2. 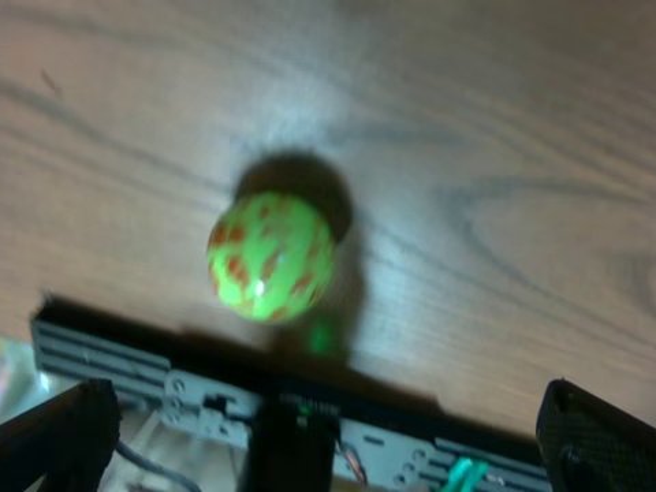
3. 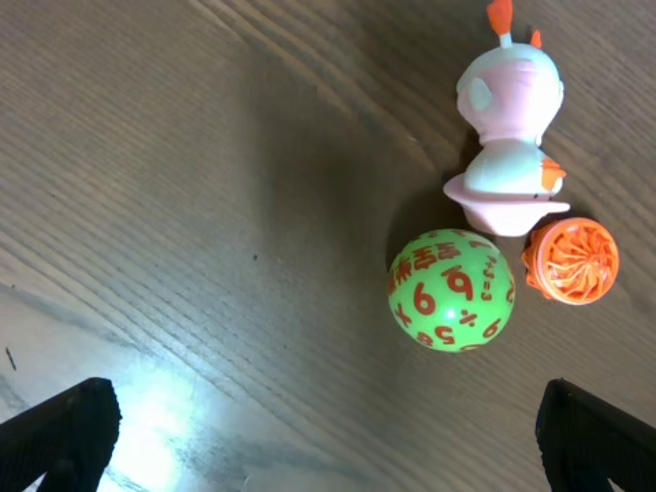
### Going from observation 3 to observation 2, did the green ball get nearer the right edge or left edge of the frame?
left edge

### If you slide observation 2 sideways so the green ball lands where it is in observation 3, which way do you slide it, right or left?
right

